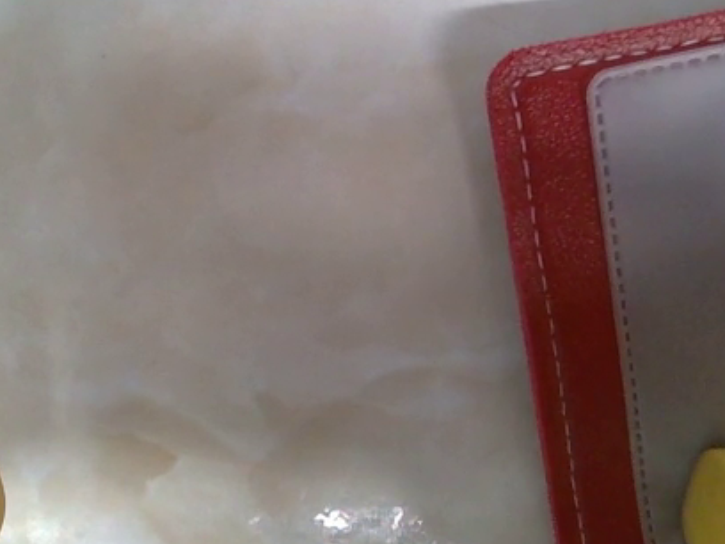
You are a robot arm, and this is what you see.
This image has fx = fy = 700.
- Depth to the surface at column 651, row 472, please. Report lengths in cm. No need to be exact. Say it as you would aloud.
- ten centimetres
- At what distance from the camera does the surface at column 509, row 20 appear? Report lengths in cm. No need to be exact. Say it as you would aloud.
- nine centimetres
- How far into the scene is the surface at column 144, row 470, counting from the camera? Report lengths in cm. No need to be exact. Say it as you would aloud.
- eleven centimetres
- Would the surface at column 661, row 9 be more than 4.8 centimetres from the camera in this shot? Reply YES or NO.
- YES
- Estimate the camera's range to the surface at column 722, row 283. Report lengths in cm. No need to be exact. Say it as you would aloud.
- nine centimetres
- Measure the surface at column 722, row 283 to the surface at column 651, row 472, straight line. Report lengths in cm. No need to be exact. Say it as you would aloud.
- three centimetres
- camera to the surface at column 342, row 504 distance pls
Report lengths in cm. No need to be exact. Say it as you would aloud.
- eleven centimetres
